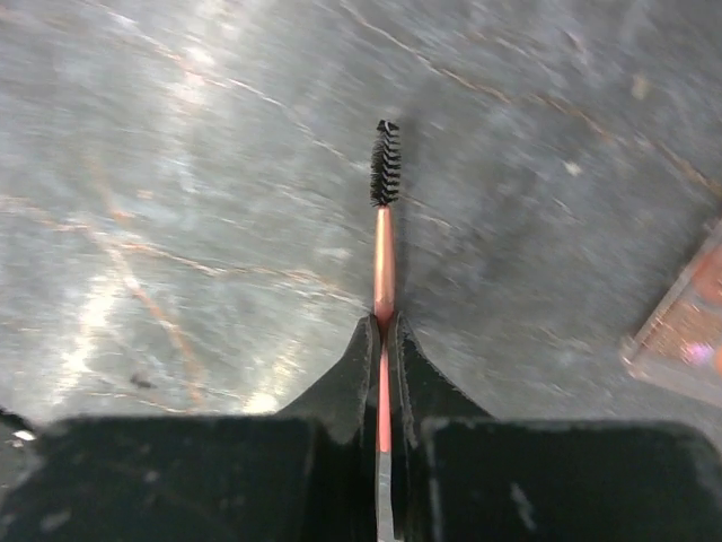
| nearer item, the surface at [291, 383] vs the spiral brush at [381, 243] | The spiral brush at [381, 243] |
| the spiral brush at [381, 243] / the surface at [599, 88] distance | 6.8 centimetres |
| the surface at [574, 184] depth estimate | 12.6 centimetres |
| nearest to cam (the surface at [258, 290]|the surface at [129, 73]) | The surface at [129, 73] |
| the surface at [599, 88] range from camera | 11.5 centimetres |
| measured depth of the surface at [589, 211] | 12.9 centimetres |
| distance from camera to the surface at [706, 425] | 15.8 centimetres |
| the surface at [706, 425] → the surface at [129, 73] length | 20.8 centimetres |
